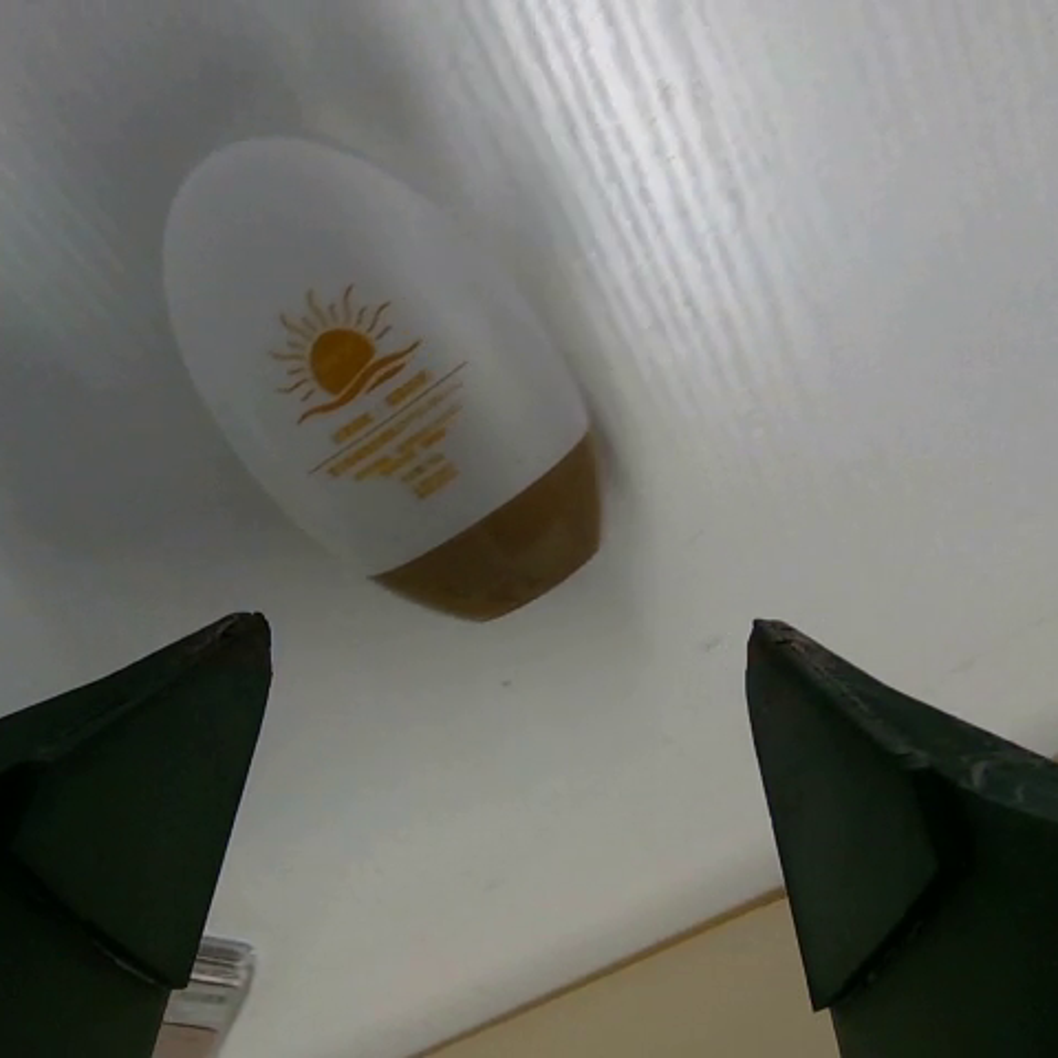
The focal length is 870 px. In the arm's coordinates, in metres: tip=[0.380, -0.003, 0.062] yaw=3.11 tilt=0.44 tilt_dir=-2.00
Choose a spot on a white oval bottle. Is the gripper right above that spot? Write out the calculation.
White oval bottle: at (375, 375)
Spot straight below the gripper: (485, 562)
Error right in the picture ≈ -0.018 m
Error up in the picture ≈ 0.038 m
Picture right, in the arm's axes = (cos(yaw), sin(yaw)) = (cos(3.11), sin(3.11)) = (-1.000, 0.032)
Picture up, in the arm's axes = (-sin(yaw), cos(yaw)) = (-0.032, -1.000)
Move = error right · picture right + error up · picture up = -0.018 · (-1.000, 0.032) + 0.038 · (-0.032, -1.000) = (0.017, -0.039) m
Target = tip + move = (0.380, -0.003) + (0.017, -0.039) = (0.397, -0.042) m
Distance to move = √(0.017² + (-0.039)²) = 0.043 m
Lined up (within 0.02 m)? 0.043 ≥ 0.02, so no
